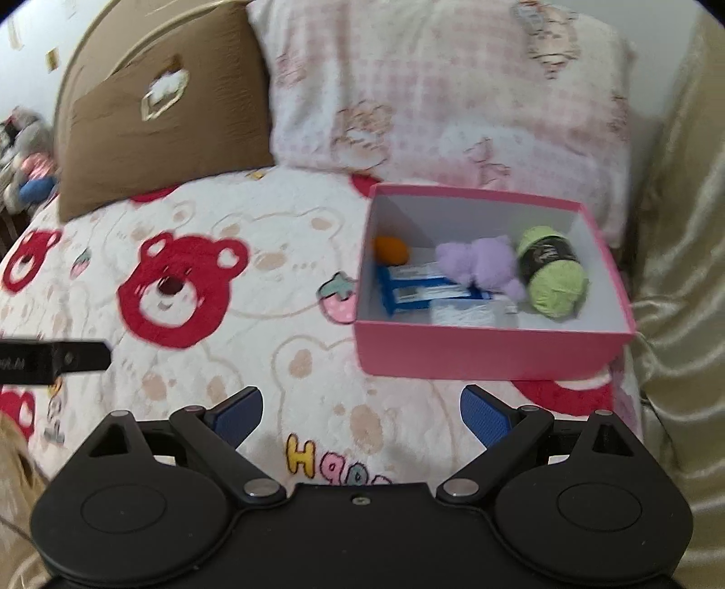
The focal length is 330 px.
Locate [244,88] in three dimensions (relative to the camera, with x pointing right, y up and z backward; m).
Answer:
(-0.215, 0.417, -0.495)

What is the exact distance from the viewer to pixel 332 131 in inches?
20.19

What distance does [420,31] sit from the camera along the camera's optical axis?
14.47 inches

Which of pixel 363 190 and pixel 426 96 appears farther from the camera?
pixel 363 190

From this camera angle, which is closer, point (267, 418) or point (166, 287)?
point (267, 418)

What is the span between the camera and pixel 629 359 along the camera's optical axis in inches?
13.88

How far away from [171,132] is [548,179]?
686 millimetres

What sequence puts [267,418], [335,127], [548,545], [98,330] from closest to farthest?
1. [548,545]
2. [267,418]
3. [98,330]
4. [335,127]

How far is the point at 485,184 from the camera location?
47.4cm

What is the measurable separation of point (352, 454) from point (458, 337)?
156mm

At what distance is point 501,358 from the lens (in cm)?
31.1

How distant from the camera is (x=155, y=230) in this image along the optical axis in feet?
1.782

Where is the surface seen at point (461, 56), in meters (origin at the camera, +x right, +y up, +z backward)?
(0.149, 0.381, -0.377)

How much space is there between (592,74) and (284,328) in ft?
1.914

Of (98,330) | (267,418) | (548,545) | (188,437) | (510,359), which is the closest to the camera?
(548,545)

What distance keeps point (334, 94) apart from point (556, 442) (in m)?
0.569

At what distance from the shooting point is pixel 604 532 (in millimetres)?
36

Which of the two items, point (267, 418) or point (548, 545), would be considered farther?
point (267, 418)

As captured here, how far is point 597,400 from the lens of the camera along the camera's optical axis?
31.9 centimetres

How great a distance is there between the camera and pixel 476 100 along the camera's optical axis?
16.29 inches

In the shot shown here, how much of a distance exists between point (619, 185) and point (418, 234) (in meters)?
0.359

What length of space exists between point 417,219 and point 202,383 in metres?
0.344

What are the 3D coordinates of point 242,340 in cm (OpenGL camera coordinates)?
(-14.9, -3.4, -40.7)
